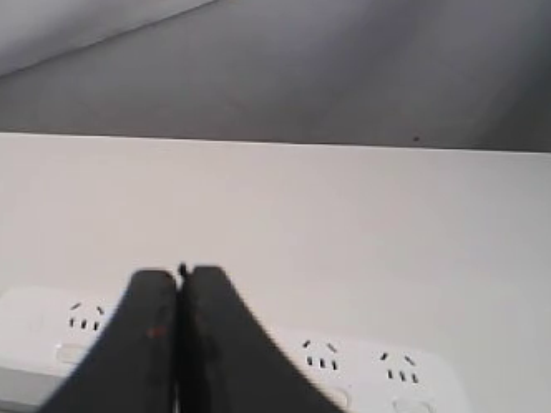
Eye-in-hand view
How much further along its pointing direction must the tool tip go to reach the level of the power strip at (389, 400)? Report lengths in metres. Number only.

0.229

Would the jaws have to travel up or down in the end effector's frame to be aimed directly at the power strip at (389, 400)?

down

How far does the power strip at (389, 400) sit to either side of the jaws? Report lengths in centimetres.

right: 10.5

